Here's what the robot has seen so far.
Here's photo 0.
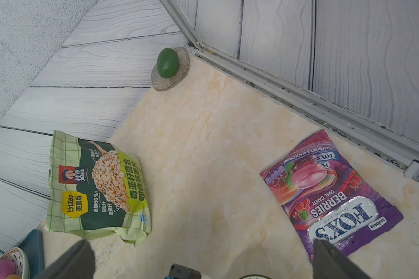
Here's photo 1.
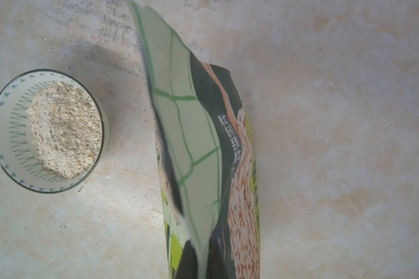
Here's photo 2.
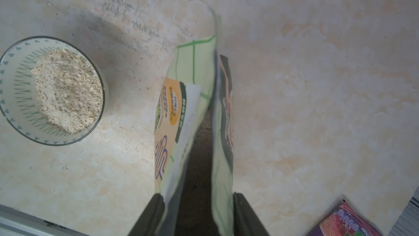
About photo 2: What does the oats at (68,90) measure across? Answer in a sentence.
I'd put it at 8.0 centimetres.

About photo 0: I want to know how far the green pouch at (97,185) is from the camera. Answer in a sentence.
It's roughly 41.5 centimetres from the lens.

